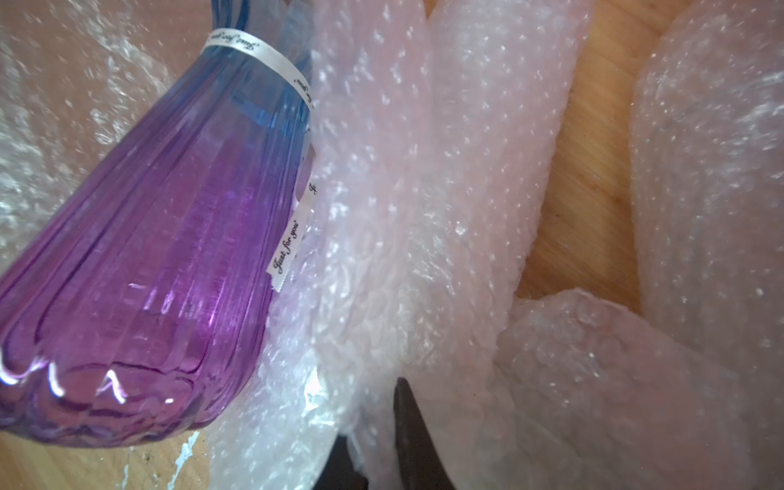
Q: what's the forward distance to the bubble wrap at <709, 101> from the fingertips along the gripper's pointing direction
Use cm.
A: 9.9 cm.
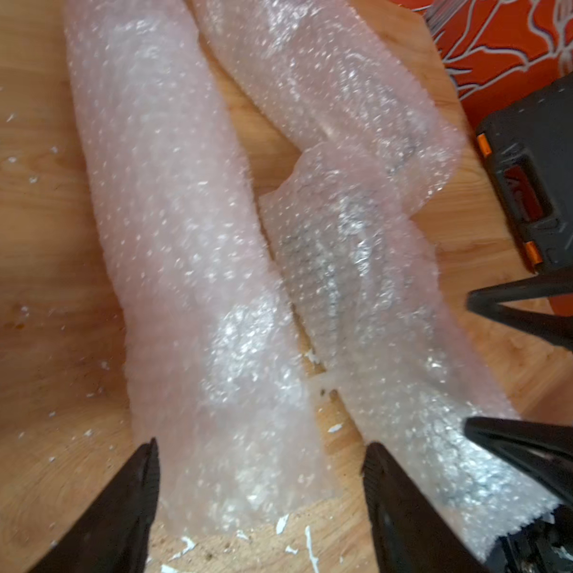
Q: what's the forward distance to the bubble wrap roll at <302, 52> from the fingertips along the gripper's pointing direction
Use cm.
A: 26.4 cm.
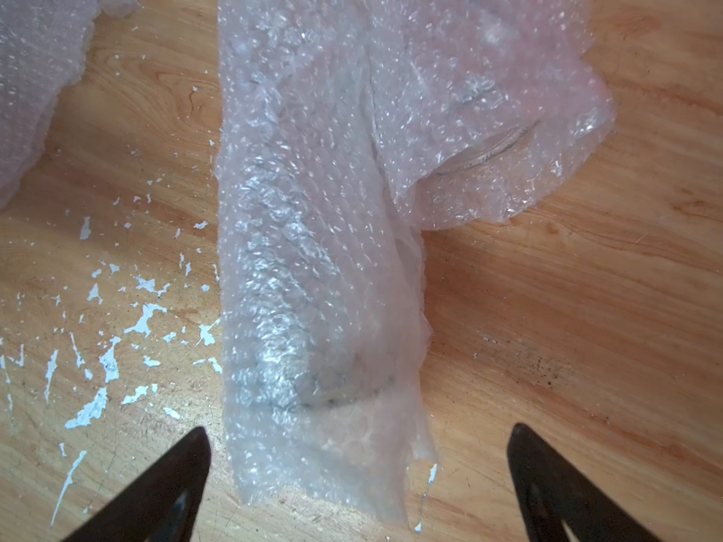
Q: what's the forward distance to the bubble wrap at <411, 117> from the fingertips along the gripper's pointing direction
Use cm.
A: 11.1 cm.
